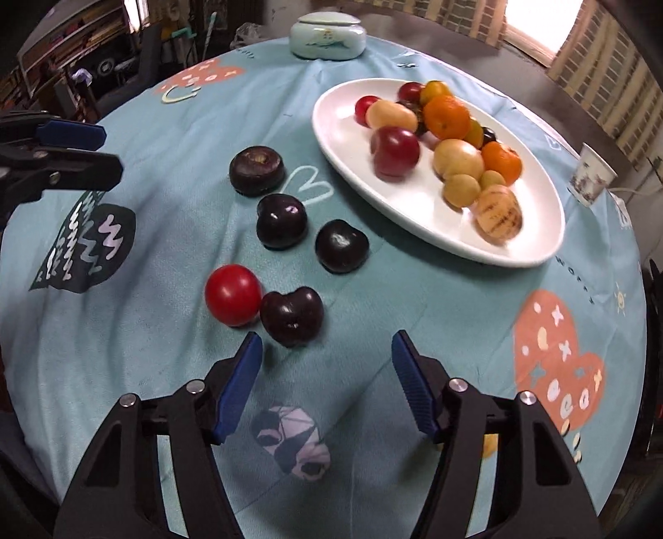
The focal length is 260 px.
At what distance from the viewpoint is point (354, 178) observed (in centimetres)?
14.0

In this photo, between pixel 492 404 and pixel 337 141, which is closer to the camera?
pixel 492 404

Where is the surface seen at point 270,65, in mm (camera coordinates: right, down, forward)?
(-90, -320, 295)

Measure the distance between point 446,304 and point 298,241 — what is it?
0.102 metres

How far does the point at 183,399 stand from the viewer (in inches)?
2.44

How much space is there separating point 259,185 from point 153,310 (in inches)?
4.35

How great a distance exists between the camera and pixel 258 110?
229 millimetres

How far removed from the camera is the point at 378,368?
129 millimetres

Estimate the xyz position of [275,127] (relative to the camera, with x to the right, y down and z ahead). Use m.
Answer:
(-0.048, -0.131, 0.205)

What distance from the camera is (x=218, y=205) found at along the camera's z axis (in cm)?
17.0

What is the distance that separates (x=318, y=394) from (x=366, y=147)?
191 millimetres

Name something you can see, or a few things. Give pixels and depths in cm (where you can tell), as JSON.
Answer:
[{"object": "paper cup", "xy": [590, 174]}, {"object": "pale lidded ceramic jar", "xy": [327, 35]}, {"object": "dark round fruit", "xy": [257, 170], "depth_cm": 16.5}, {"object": "red tomato", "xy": [232, 294], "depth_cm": 12.0}, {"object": "white plate", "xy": [343, 137], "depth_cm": 20.1}]

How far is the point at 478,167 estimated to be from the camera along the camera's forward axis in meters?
0.168

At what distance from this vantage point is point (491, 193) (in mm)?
146

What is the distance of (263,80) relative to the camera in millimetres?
267

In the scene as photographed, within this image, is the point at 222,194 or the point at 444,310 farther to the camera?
the point at 222,194

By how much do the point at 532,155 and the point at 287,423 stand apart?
0.345 m
